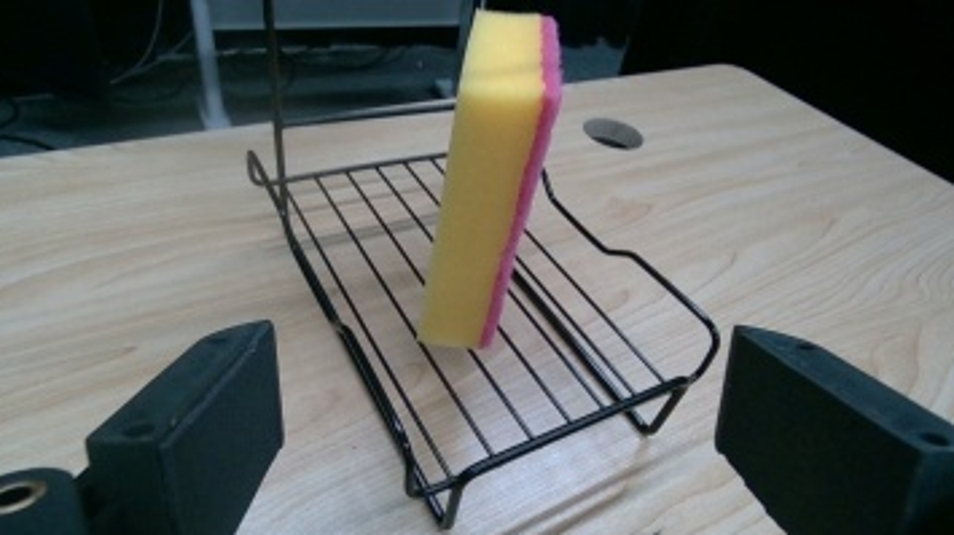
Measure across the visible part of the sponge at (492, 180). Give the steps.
Actual span ≈ 2.9 cm
Edges: (446, 172), (536, 188)
Span in the image = √((536 - 446)² + (188 - 172)²) = 91 px
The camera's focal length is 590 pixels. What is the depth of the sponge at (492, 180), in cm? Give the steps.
Distance = focal length · actual span / span in the image = 590 · 2.9 / 91 = 18.8 cm
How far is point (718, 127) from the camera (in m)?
0.508
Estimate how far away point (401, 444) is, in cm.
20.0
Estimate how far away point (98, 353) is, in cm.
25.7
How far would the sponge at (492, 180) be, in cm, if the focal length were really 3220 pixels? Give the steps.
Distance = focal length · actual span / span in the image = 3220 · 2.9 / 91 = 102.6 cm
